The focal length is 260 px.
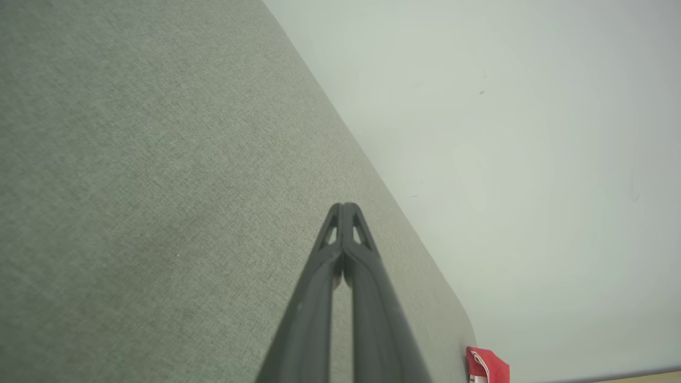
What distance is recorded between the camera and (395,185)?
686 mm

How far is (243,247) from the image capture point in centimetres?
17.2

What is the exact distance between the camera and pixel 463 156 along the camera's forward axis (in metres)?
0.606

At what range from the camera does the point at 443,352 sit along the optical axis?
1.269 ft

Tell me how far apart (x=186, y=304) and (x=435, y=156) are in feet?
1.934

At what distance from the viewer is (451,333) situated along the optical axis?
0.457m

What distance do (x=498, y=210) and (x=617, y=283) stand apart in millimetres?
446

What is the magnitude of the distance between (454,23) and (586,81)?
28.0cm

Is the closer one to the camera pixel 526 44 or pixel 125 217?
pixel 125 217

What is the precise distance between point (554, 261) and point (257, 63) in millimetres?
925

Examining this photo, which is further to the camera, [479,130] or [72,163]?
[479,130]

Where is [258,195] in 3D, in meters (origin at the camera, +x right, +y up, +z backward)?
(-0.061, -0.008, -0.196)

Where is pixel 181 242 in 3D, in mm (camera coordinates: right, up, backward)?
(-89, -33, -144)

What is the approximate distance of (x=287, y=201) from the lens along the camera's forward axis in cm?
21.6

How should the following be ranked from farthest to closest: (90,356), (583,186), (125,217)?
1. (583,186)
2. (125,217)
3. (90,356)

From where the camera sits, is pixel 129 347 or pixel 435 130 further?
pixel 435 130

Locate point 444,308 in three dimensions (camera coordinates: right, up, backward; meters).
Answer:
(0.195, -0.230, -0.471)

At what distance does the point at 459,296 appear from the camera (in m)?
0.894

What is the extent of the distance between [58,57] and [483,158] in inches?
26.65

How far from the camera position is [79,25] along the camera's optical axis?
136 mm

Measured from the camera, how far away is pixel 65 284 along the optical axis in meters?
0.104

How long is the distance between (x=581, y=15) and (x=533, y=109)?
0.565 ft

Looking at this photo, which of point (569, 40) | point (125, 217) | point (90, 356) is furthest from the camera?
point (569, 40)
